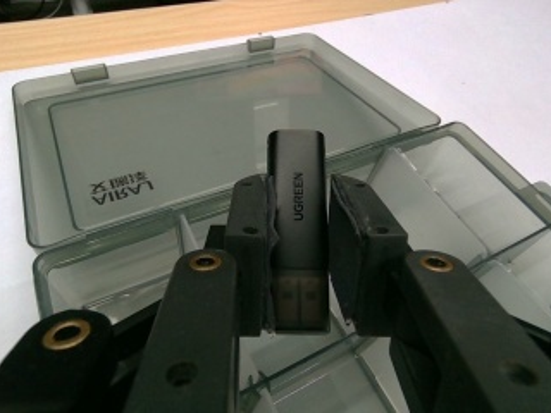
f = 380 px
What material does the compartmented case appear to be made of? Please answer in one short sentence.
The case appears to be made of translucent plastic.
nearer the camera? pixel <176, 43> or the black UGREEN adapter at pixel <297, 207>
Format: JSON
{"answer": "black UGREEN adapter at pixel <297, 207>"}
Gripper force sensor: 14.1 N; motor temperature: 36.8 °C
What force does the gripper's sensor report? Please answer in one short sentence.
The gripper's force sensor reports 14.1 N.
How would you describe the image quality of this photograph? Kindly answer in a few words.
Slightly soft and grainy.
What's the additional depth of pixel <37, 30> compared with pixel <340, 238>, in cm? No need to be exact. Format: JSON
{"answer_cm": 18}
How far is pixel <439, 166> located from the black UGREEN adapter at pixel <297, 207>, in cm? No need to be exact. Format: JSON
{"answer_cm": 12}
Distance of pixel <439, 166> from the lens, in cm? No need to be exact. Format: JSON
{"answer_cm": 20}
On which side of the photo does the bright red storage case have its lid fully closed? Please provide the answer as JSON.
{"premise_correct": false, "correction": "The storage case is a translucent grey-green, not bright red, and its lid is open."}
